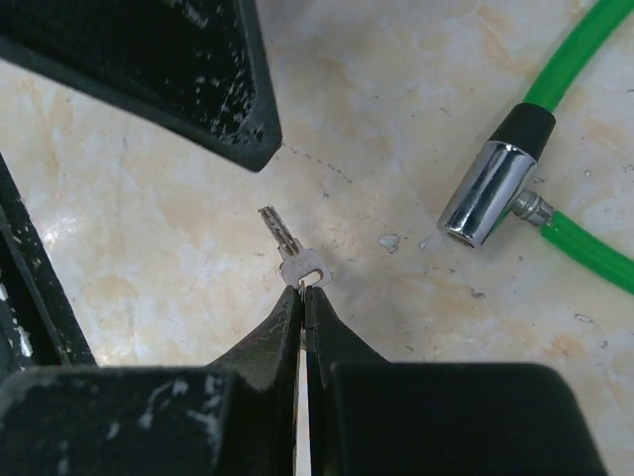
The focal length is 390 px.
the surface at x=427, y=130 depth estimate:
17 centimetres
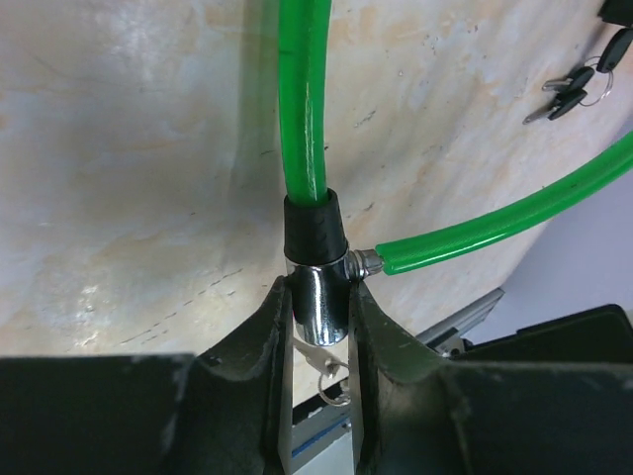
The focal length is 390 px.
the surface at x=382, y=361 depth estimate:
7 centimetres
